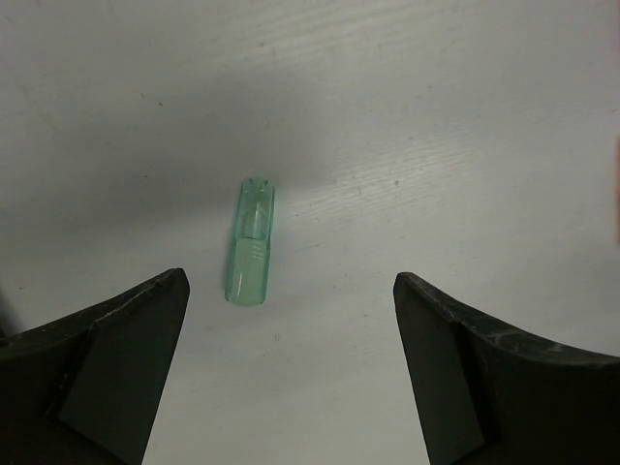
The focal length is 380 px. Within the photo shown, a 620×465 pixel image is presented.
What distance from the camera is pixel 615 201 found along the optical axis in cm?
25.6

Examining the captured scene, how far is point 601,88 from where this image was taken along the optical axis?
0.738 ft

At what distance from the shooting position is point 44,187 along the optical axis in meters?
0.221

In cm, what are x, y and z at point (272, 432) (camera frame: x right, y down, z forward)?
(-2.5, 16.3, 31.4)

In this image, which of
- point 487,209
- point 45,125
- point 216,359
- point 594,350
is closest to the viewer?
point 45,125

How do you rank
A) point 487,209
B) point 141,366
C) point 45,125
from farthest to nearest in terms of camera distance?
point 487,209, point 45,125, point 141,366

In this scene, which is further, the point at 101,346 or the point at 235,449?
the point at 235,449

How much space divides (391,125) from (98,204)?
0.596ft

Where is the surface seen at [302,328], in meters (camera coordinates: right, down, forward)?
(0.000, 0.067, 0.275)

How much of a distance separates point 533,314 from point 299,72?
0.246 m

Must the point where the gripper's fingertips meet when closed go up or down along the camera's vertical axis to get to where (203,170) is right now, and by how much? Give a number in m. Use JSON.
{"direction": "up", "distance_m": 0.056}

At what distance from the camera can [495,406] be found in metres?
0.071

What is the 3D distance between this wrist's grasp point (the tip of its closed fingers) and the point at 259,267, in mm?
93

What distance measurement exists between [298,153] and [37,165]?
150 mm

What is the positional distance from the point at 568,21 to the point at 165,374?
268mm

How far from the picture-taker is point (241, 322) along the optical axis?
0.882ft

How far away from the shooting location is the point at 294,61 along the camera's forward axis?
0.674 ft

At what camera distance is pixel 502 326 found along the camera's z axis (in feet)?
0.295

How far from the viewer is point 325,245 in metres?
0.251

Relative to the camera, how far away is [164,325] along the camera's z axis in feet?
0.420

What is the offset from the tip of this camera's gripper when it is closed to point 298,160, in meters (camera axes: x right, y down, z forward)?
(0.003, -0.062, 0.078)

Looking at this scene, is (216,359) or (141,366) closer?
(141,366)

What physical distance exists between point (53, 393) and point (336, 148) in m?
0.187

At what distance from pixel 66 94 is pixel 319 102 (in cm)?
13.7

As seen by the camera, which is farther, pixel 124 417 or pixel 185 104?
pixel 185 104

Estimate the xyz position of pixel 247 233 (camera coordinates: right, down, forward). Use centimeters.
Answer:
(-3.4, -0.1, 23.2)

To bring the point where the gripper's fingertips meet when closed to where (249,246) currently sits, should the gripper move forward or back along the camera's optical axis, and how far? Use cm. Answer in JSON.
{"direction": "forward", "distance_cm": 8.4}
